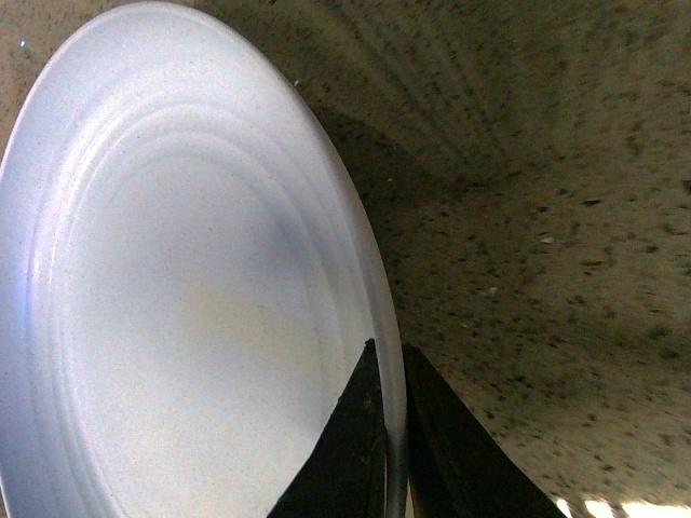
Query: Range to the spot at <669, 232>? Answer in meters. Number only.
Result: 0.097
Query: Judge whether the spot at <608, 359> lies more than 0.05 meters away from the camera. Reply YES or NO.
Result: YES
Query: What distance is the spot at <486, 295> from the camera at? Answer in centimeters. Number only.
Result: 11.8
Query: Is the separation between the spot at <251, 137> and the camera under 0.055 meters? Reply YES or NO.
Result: NO
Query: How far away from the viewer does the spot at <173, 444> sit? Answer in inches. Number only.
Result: 6.0
